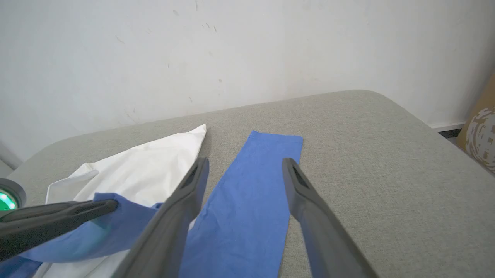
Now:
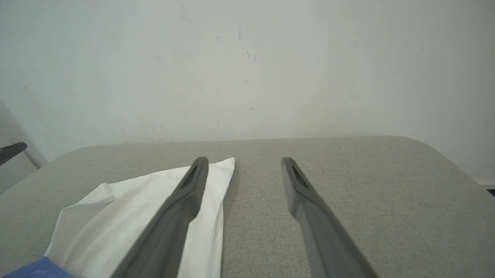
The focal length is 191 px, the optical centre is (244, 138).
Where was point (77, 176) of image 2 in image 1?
[58, 163]
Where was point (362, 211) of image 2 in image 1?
[314, 149]
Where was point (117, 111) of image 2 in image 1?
[87, 100]
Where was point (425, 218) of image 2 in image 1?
[365, 147]
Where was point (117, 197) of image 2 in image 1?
[101, 171]
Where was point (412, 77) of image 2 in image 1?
[363, 33]
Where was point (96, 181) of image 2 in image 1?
[78, 164]
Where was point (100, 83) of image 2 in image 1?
[64, 73]
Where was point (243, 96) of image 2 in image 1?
[210, 69]
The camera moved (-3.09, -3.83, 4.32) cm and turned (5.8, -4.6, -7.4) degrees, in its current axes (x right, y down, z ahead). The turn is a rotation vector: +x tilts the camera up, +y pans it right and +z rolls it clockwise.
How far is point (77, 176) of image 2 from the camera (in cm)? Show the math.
Same point in image 1: (58, 163)
Lens distortion: too large to triangulate
Estimated depth ≈ 44.4 cm
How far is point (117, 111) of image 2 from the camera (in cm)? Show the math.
Same point in image 1: (87, 100)
Lens distortion: small
Without the rotation = (87, 100) rotated by (-5.8, 4.6, 7.4) degrees = (118, 104)
Shift in y = 104 − 111 = -7 px, too small to triangulate
Estimated depth ≈ 71.6 cm
